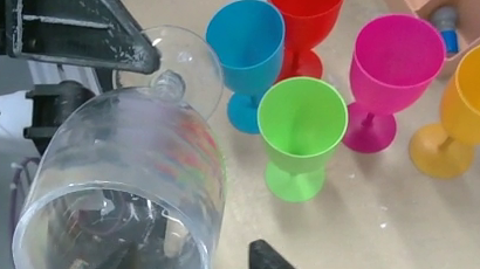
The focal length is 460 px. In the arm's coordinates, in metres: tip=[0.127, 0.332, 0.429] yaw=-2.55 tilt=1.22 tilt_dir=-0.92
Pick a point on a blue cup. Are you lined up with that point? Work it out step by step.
Blue cup: pixel (247, 28)
Going straight down, the gripper lands at: (192, 246)
Offset right in the image ≈ 0.012 m
Offset up in the image ≈ 0.307 m
Image right, in the arm's axes = (cos(yaw), sin(yaw)) = (cos(-2.55), sin(-2.55)) = (-0.830, -0.558)
Image up, in the arm's axes = (-sin(yaw), cos(yaw)) = (0.558, -0.830)
Move = offset right × image right + offset up × image up = 0.012 × (-0.830, -0.558) + 0.307 × (0.558, -0.830) = (0.161, -0.262) m
Target = tip + move = (0.127, 0.332) + (0.161, -0.262) = (0.288, 0.070) m
Length of the move = √(0.161² + (-0.262)²) = 0.308 m
Lined up (within 0.02 m)? 0.308 ≥ 0.02, so no
